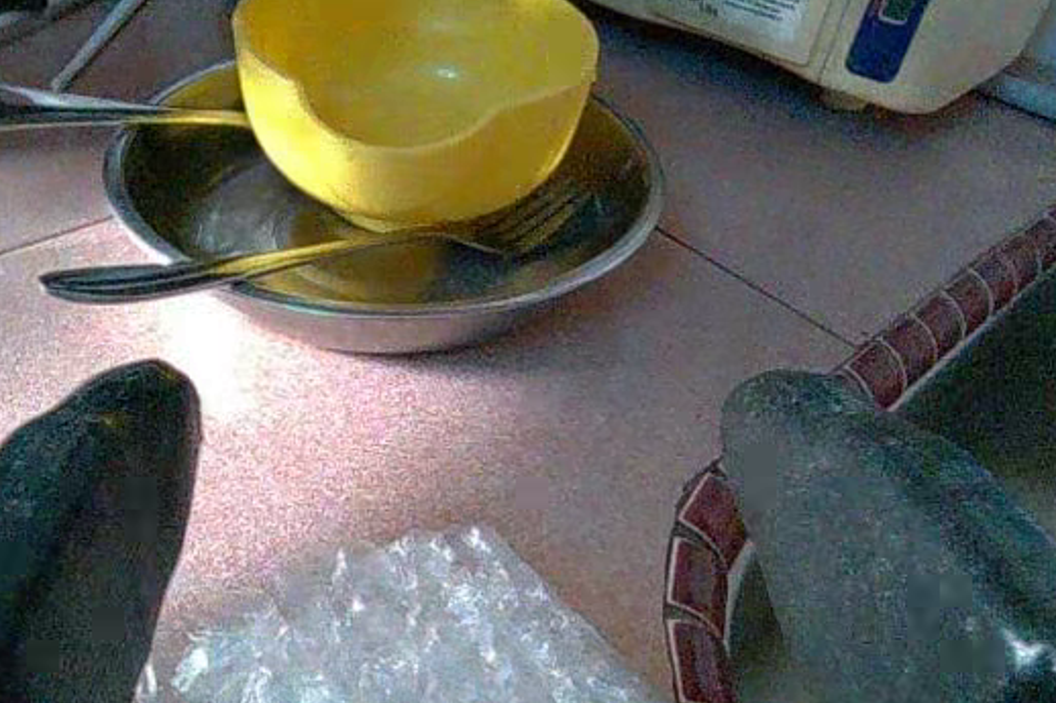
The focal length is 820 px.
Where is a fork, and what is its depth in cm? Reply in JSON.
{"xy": [514, 231], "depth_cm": 25.8}
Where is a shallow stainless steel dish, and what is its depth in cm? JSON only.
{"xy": [198, 194], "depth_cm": 26.3}
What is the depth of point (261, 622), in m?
0.132
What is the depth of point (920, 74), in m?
0.280
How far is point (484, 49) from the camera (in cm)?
27.5
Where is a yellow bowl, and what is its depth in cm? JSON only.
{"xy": [414, 78], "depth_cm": 28.1}
